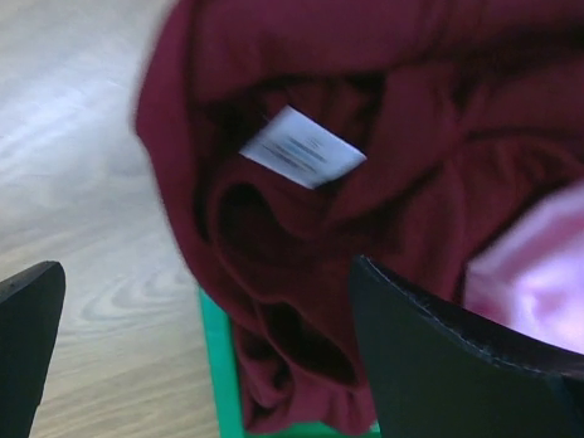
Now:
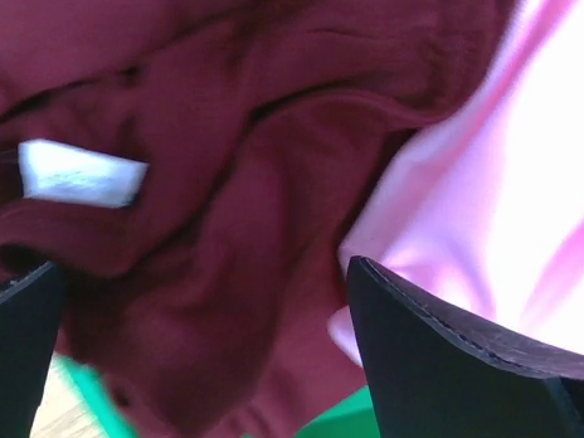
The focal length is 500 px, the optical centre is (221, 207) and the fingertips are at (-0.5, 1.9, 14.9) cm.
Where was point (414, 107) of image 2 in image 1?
out of view
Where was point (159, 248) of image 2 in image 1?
[345, 225]
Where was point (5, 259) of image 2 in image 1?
[227, 199]
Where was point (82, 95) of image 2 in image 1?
[333, 85]
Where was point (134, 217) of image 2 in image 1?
[335, 195]
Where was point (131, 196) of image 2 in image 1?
[337, 177]
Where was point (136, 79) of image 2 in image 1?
[379, 86]
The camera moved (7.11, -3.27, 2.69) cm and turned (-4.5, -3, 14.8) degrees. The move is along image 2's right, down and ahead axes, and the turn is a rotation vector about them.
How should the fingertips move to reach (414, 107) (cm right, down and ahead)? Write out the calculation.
Same point in image 1: out of view, so can't triangulate
Estimated depth ≈ 12.9 cm
Right of the camera = (x − centre x) × depth ÷ focal length = (414 − 221) × 12.9 ÷ 500 = 5.0 cm
Down from the camera = (y − centre y) × depth ÷ focal length = (107 − 207) × 12.9 ÷ 500 = -2.6 cm
Offset = (right, down, depth) − fingertips = (5.0, -2.6, 12.9) − (-0.5, 1.9, 14.9) = (5.5, -4.5, -2.0) cm
Between the fingers? no
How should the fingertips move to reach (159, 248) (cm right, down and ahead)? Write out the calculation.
Same point in image 1: (345, 225)
Lens distortion: small
Without the rotation = (345, 225) rotated by (4.5, 3, -14.8) degrees = (369, 150)
Shift in x = 369 − 159 = 210 px
Pixels from centre = 369 − 221 = 148 px
Depth = (focal length × move right − pixels from centre × move ahead) ÷ shift = (500 × 7.11 − 148 × 2.69) ÷ 210 = (3555 − 398.12) ÷ 210 = 3156.88 ÷ 210 = 15.0 cm
Right of the camera = (x − centre x) × depth ÷ focal length = (159 − 221) × 15.0 ÷ 500 = -1.9 cm
Down from the camera = (y − centre y) × depth ÷ focal length = (248 − 207) × 15.0 ÷ 500 = 1.2 cm
Offset = (right, down, depth) − fingertips = (-1.9, 1.2, 15.0) − (-0.5, 1.9, 14.9) = (-1.4, -0.7, 0.1) cm
Between the fingers? maybe
